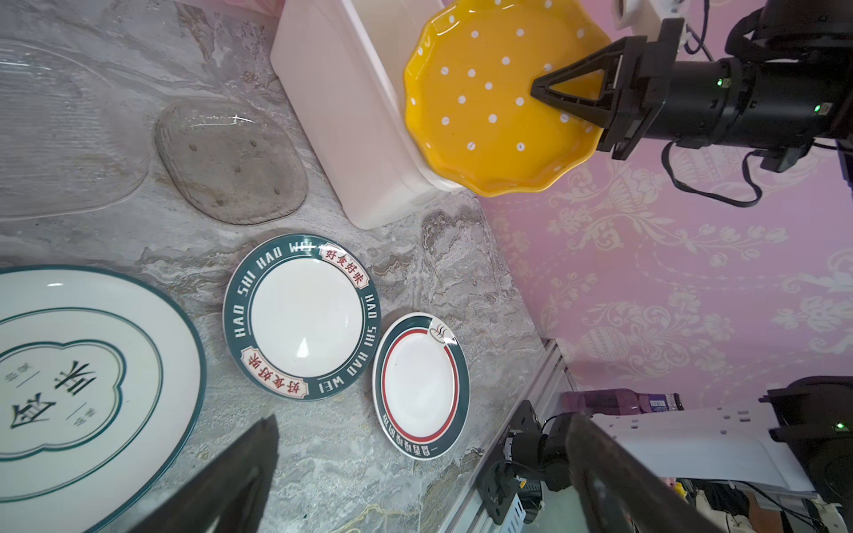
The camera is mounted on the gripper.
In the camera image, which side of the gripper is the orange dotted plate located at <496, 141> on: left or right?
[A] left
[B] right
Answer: [B]
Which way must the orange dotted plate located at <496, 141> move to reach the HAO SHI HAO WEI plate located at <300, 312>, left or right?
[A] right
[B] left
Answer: [B]
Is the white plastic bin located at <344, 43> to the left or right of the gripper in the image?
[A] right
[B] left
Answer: [B]
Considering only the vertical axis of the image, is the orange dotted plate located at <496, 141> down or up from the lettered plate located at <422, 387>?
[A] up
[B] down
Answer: [A]
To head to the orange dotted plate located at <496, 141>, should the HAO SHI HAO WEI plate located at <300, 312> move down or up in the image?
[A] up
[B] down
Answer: [A]
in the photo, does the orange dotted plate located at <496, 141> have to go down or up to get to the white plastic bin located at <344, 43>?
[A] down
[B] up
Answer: [B]
